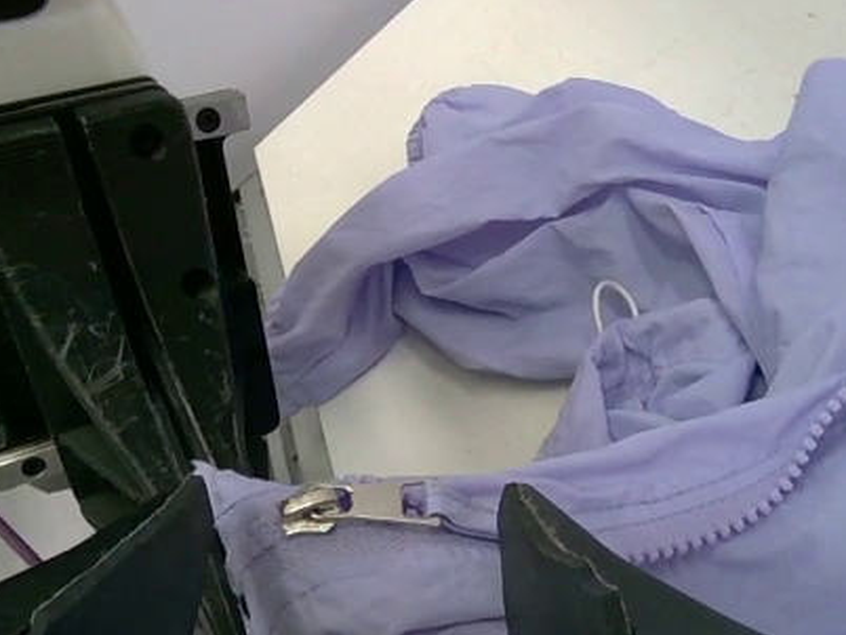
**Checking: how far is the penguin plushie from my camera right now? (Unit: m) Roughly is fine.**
I'd need a view that shows the penguin plushie, and this one doesn't.

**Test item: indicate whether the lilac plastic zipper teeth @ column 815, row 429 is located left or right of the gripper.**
My answer: right.

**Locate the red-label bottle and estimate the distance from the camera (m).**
This image doesn't seem to have a red-label bottle in it.

